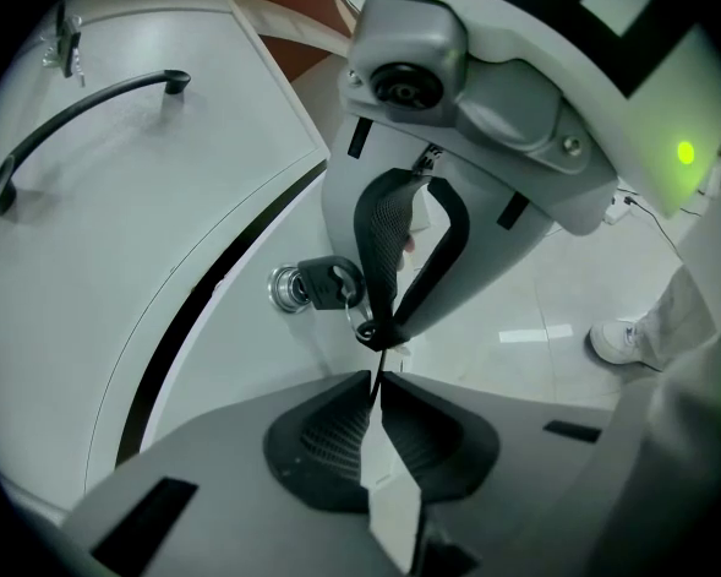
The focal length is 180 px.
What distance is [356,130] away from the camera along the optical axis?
0.268 ft

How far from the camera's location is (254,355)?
66 mm

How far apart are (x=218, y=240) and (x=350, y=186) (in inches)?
3.07

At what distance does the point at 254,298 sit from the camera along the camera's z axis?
70mm

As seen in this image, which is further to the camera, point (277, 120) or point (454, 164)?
point (277, 120)

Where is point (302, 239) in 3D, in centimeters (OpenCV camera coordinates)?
(-3.1, -2.6, 9.6)

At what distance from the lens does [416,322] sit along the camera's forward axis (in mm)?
119

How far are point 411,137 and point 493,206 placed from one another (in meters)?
0.051

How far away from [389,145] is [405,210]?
0.147 ft

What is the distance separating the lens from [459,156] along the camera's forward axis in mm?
66

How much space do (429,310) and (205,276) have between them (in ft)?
0.415

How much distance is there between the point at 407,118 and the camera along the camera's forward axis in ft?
0.213

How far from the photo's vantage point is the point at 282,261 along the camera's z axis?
8.4 centimetres

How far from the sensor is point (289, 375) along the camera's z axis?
80 mm

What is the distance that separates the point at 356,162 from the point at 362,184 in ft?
0.042

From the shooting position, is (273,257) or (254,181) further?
(254,181)

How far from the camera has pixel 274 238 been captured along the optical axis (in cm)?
8.1

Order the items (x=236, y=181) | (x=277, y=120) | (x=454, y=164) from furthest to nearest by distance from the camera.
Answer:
(x=277, y=120) → (x=236, y=181) → (x=454, y=164)

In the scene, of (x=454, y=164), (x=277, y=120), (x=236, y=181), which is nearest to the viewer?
(x=454, y=164)

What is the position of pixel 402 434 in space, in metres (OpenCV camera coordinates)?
(0.018, 0.064, 0.068)

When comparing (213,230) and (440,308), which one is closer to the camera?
(213,230)

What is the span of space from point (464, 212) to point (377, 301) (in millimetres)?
75

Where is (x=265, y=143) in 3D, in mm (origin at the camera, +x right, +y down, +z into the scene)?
(-71, -105, 107)
